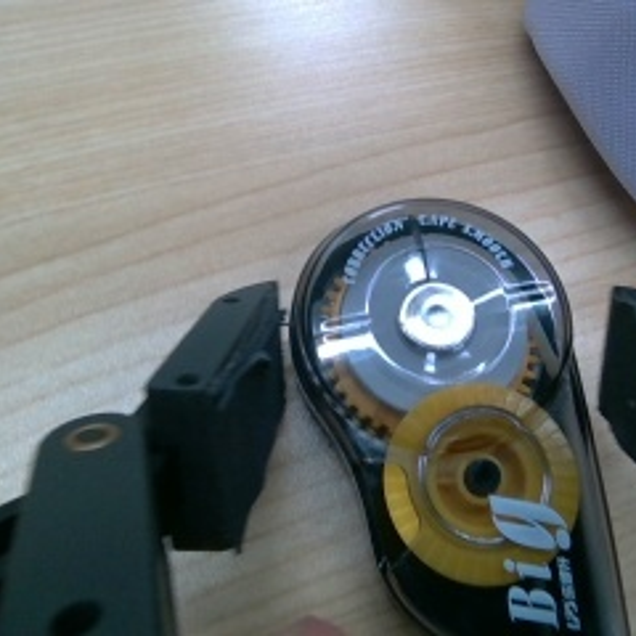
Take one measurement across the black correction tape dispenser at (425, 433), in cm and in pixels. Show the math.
Actual span ~ 3.8 cm
Edges: (339, 449), (584, 404)
Apparent span = sqrt((584 - 339)**2 + (449 - 404)**2) = 249 px
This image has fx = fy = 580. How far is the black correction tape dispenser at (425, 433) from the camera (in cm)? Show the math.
Depth = focal length * actual span / apparent span = 580 * 3.8 / 249 = 8.9 cm
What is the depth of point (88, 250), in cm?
11.7
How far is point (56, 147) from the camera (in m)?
0.127
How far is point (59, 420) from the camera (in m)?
0.103
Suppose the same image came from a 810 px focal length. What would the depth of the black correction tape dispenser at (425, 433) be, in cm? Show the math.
Depth = focal length * actual span / apparent span = 810 * 3.8 / 249 = 12.4 cm
